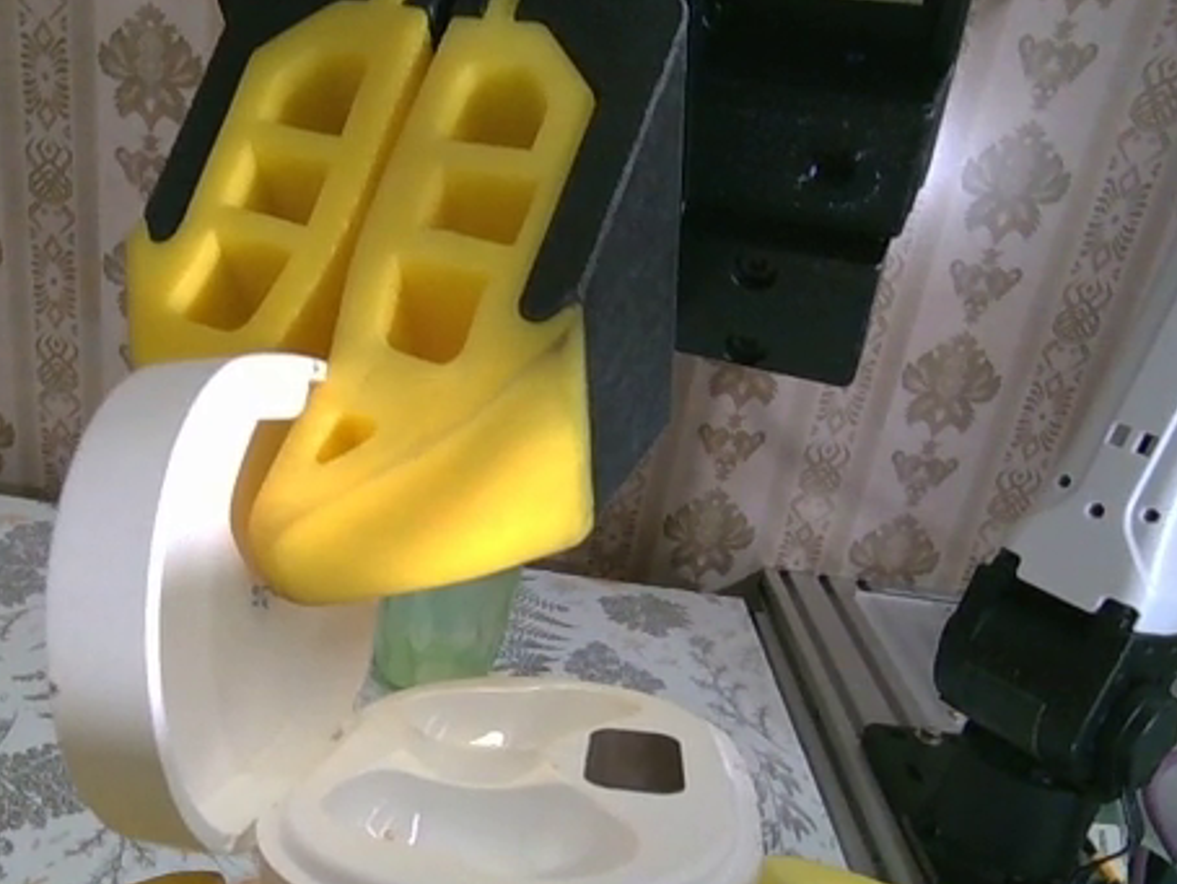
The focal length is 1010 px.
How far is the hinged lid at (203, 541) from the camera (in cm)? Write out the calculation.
Physical size ≈ 4.2 cm
Opposite edges: (186, 365), (233, 850)
Size in pixels = √((233 - 186)² + (850 - 365)²) = 487 px
Distance from the camera = focal length · physical size / size in pixels = 1010 · 4.2 / 487 = 8.7 cm
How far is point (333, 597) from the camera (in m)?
0.100
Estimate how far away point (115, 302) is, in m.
0.716
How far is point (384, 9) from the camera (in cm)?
11.1
